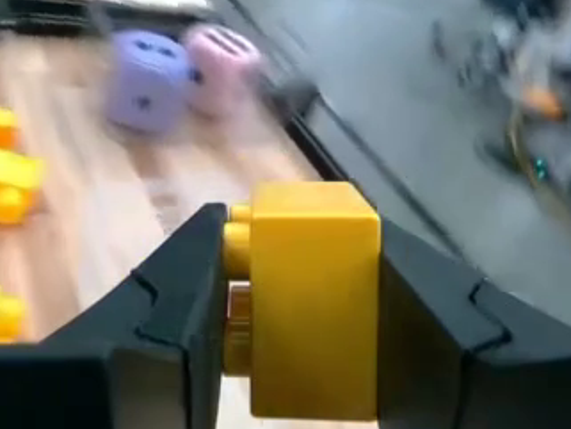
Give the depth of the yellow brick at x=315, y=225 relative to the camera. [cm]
9

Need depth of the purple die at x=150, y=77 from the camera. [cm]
59

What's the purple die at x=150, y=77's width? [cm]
8

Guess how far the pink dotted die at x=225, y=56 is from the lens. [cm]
66

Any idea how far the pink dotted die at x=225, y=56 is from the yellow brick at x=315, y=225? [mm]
578

